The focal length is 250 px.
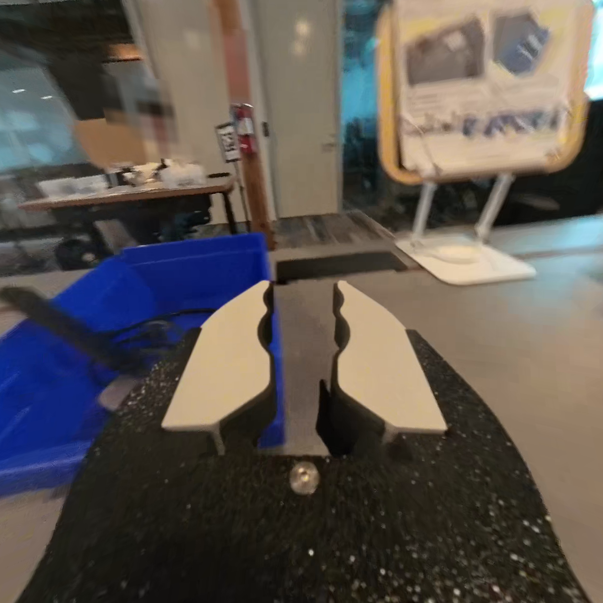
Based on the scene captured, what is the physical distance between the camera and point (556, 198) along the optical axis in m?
1.030

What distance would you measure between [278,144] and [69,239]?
2.571 metres

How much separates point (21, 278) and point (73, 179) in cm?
139.8

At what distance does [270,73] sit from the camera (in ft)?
9.705

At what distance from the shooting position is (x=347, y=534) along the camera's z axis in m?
0.043

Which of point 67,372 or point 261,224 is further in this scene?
point 261,224

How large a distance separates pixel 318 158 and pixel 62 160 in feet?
10.837

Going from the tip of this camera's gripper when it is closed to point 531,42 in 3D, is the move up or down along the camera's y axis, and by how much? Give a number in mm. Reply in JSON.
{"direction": "up", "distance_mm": 376}

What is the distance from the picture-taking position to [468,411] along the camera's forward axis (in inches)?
2.59

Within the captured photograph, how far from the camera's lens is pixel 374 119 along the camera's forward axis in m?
3.338

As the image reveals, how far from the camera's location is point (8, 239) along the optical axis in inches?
129.06

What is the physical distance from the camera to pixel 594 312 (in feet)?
1.088

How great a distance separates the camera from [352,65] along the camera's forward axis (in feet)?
9.982

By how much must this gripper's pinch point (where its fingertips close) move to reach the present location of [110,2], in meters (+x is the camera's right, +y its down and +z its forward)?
(-1.991, -3.103, 2.491)

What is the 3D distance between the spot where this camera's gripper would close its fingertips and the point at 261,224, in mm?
2491

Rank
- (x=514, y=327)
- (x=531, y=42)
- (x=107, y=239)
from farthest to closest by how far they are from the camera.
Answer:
(x=107, y=239) > (x=531, y=42) > (x=514, y=327)

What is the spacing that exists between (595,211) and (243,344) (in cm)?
160.8

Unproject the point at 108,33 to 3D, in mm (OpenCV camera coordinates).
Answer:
(-2096, -2910, 2743)

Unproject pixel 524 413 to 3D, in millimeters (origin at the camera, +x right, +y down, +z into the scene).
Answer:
(196, 99, 223)

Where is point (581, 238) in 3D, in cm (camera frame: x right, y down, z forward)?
(60.1, -13.5, 54.4)

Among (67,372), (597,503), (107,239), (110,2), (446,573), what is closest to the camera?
(446,573)

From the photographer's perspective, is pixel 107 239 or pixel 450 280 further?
pixel 107 239

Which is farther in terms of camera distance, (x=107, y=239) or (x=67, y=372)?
(x=107, y=239)

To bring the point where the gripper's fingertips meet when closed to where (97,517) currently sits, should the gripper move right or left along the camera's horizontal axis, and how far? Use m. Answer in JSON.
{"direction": "left", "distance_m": 0.039}

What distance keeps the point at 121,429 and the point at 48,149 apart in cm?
480.4

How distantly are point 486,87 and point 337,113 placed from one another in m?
3.503

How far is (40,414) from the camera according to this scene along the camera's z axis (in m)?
0.211
